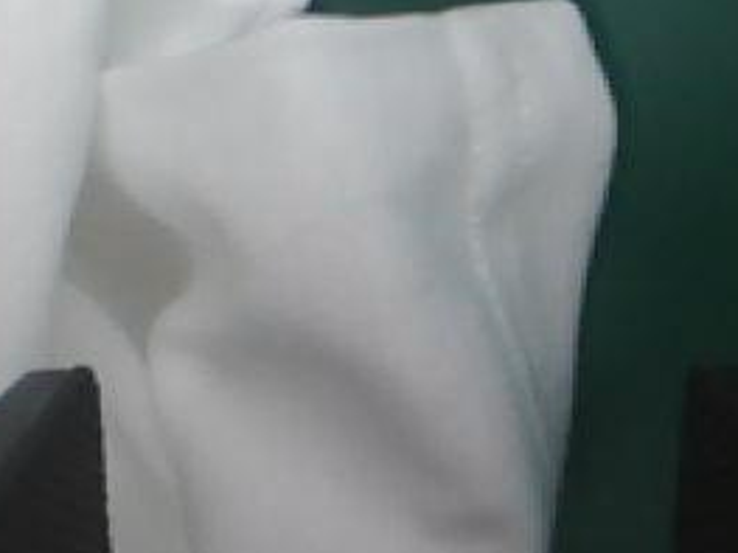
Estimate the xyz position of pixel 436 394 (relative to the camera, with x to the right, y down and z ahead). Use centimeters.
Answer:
(0.7, 1.2, 14.3)

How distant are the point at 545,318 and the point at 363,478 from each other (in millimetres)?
25

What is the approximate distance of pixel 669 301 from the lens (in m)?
0.147

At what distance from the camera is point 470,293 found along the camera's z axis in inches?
5.66

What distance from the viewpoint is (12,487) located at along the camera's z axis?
3.90 inches

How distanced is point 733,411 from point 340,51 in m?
0.057

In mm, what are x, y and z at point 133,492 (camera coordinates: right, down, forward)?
(-27, 24, 164)

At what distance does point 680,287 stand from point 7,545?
7.6 cm

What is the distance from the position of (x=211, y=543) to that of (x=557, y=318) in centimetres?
4.4

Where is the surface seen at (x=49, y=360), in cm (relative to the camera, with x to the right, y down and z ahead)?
(-3.6, 0.9, 16.1)

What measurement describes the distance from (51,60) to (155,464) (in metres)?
0.047

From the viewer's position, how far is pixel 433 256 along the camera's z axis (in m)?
0.142

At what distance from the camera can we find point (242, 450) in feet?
0.498

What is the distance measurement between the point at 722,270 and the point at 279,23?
0.053 meters

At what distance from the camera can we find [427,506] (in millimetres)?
148

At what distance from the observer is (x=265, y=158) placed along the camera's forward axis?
0.470ft

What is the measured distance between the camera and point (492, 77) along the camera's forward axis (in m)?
0.143

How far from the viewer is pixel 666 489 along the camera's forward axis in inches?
6.00
